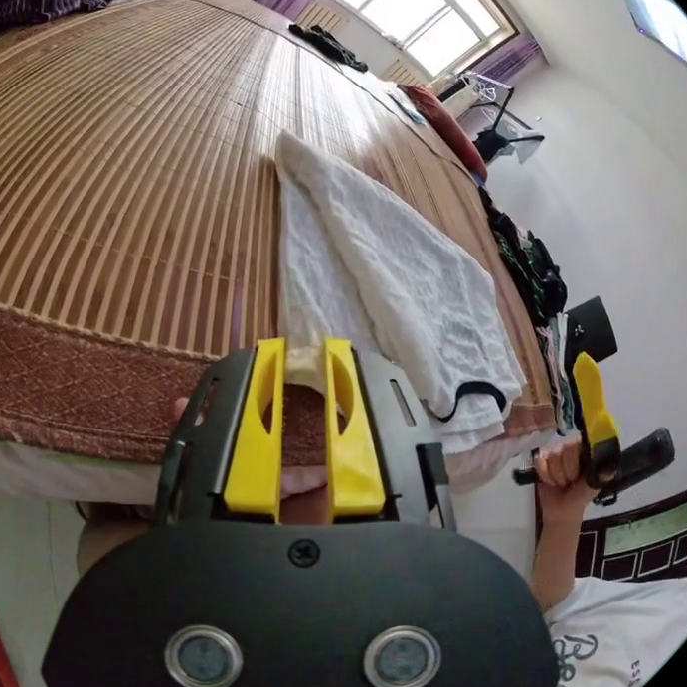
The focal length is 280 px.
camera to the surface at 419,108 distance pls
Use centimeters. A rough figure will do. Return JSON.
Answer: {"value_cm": 158}
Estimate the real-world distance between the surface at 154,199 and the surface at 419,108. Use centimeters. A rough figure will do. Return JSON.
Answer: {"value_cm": 219}
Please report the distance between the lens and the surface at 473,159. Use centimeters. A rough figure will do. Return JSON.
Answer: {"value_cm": 187}
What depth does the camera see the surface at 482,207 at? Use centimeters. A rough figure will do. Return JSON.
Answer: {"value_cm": 136}
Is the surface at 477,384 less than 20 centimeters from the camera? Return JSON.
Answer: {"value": false}
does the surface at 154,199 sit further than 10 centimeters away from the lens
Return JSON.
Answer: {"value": true}
